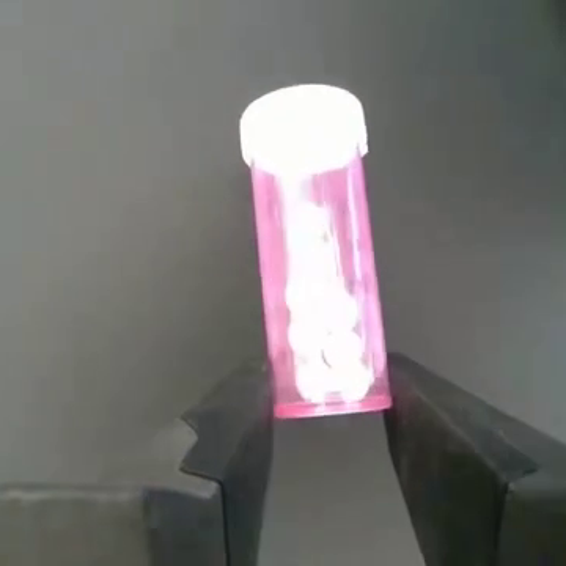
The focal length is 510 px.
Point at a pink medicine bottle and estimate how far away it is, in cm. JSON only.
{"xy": [302, 123], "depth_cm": 9.9}
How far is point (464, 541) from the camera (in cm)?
6.7
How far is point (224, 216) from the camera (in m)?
0.130
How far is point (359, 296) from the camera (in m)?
0.098
